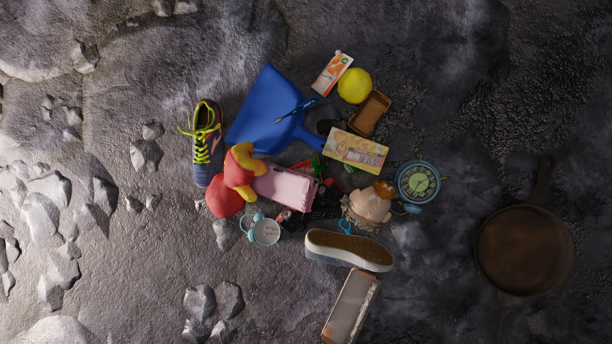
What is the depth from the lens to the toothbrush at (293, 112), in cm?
111.7
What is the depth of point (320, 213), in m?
1.130
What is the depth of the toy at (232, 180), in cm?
114.3
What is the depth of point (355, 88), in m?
1.123
